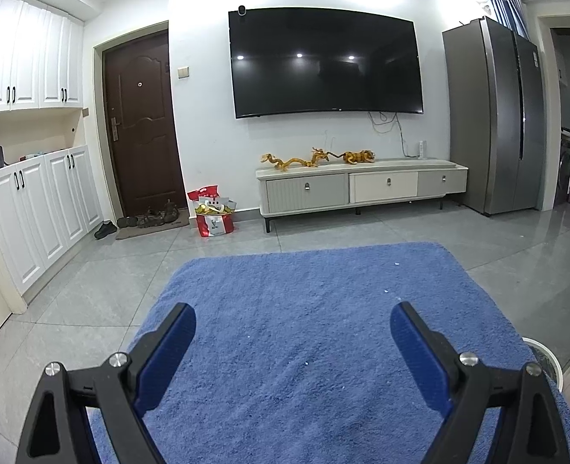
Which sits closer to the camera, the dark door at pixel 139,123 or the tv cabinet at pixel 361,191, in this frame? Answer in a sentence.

Comparing the dark door at pixel 139,123 and the tv cabinet at pixel 361,191, the smaller distance from the camera belongs to the tv cabinet.

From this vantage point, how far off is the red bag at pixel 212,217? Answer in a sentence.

The camera depth at the red bag at pixel 212,217 is 186 cm.

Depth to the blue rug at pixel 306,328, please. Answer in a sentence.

The camera sees the blue rug at pixel 306,328 at a depth of 36 cm.

